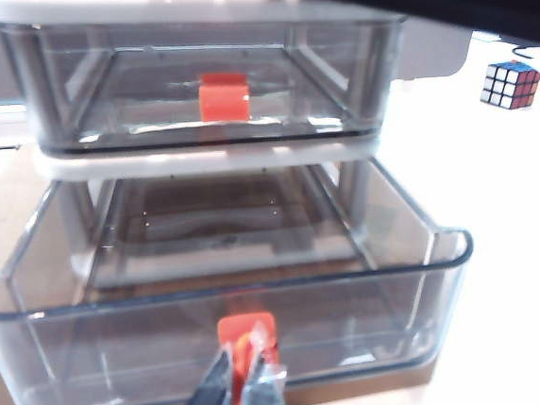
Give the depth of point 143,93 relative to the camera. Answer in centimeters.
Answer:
around 14.3 centimeters
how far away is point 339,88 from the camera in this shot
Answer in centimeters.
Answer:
around 15.1 centimeters
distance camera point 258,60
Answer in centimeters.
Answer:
around 14.3 centimeters
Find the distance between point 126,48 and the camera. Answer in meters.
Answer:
around 0.134 meters
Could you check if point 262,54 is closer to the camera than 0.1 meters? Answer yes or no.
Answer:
no
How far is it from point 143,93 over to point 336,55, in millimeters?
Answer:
around 66 millimeters
